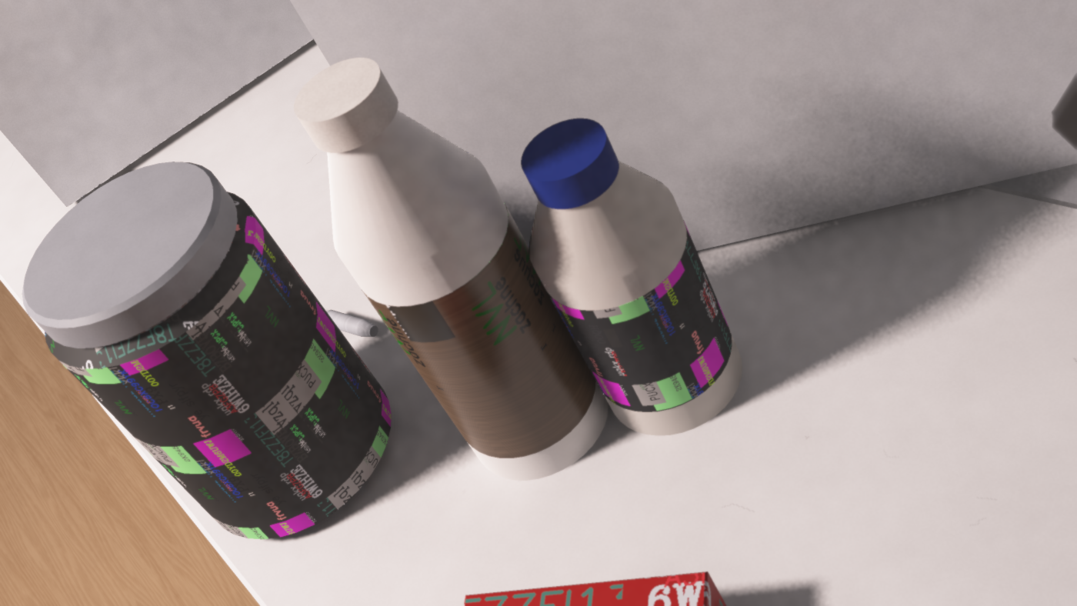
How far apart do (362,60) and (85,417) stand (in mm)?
1378

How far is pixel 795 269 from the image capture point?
20.71 inches

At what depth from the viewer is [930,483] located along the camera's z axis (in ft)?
1.438

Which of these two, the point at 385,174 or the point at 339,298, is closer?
the point at 385,174

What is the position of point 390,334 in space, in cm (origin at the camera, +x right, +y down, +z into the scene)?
(-6.7, 1.4, 59.3)

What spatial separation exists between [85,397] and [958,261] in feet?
4.664

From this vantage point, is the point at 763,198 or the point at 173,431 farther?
the point at 763,198

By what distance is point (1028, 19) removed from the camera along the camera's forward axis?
459 mm

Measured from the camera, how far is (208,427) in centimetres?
47.7

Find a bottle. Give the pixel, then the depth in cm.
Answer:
[628,282], 43.7 cm

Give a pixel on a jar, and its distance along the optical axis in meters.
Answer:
(209,349), 0.458 meters

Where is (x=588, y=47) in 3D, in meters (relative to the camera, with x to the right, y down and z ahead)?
(0.018, -0.093, 0.479)

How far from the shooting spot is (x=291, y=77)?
0.784 m

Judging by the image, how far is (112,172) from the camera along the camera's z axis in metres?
0.773

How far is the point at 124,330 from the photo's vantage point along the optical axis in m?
0.445

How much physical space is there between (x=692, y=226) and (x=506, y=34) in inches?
4.69

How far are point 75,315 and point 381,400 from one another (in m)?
0.139

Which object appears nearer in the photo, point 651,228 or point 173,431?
point 651,228

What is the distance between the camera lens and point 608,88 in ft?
1.613
